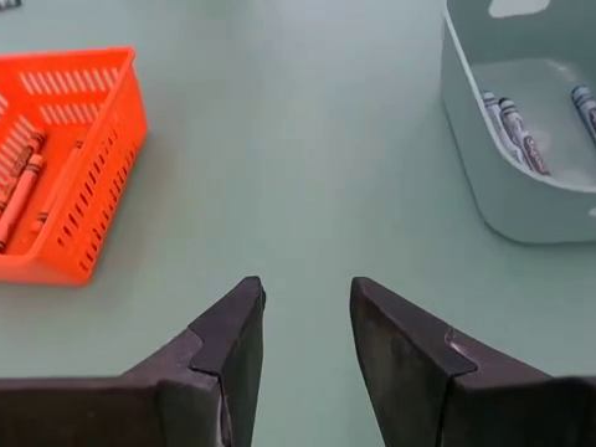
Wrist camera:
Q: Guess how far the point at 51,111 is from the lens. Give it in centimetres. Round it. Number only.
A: 29
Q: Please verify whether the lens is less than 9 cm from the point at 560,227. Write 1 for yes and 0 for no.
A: 0
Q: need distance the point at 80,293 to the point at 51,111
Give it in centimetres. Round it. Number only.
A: 15
